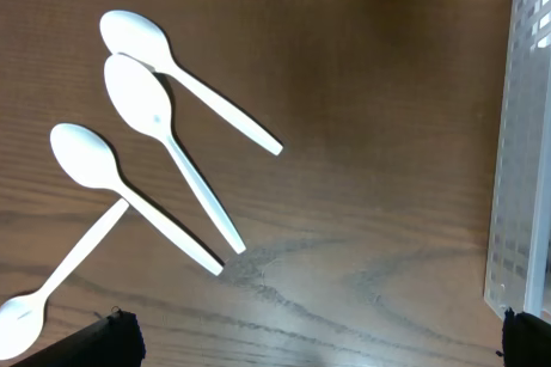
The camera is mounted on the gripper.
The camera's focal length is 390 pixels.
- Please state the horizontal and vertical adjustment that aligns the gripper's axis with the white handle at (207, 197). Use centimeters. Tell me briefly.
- It's 8.2 centimeters to the left and 5.6 centimeters down.
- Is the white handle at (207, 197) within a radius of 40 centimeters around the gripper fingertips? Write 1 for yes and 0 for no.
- 1
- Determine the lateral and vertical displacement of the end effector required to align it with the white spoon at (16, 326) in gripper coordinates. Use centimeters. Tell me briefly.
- Go 23.4 centimeters to the left and 15.0 centimeters down.
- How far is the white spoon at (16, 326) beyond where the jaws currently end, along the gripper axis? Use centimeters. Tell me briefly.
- About 15.2 centimeters, forward only.
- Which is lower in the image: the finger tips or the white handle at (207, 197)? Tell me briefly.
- In the image, the finger tips appear lower than the white handle at (207, 197).
